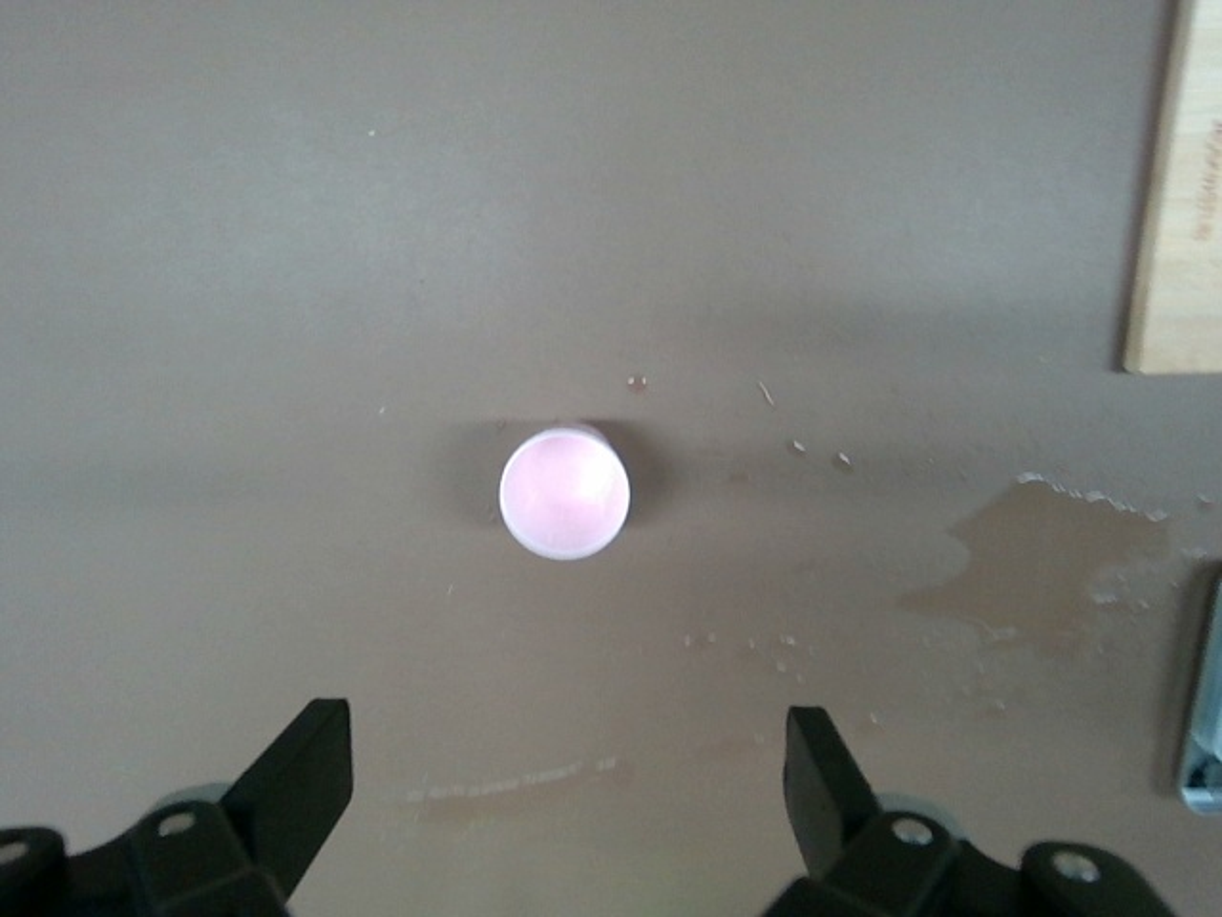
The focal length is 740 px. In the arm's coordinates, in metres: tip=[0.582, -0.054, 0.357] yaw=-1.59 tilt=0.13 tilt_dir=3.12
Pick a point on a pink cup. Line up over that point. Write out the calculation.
Pink cup: pixel (566, 491)
Where the gripper would land: (599, 466)
Offset right in the image ≈ -0.021 m
Offset up in the image ≈ -0.015 m
Image right, in the arm's axes = (cos(yaw), sin(yaw)) = (cos(-1.59), sin(-1.59)) = (-0.019, -1.000)
Image up, in the arm's axes = (-sin(yaw), cos(yaw)) = (1.000, -0.019)
Move = offset right × image right + offset up × image up = -0.021 × (-0.019, -1.000) + (-0.015) × (1.000, -0.019) = (-0.015, 0.021) m
Goal = tip + move = (0.582, -0.054) + (-0.015, 0.021) = (0.567, -0.033) m
Length of the move = √((-0.015)² + 0.021²) = 0.026 m
Lined up before moving (within 0.02 m)? 0.026 ≥ 0.02, so no
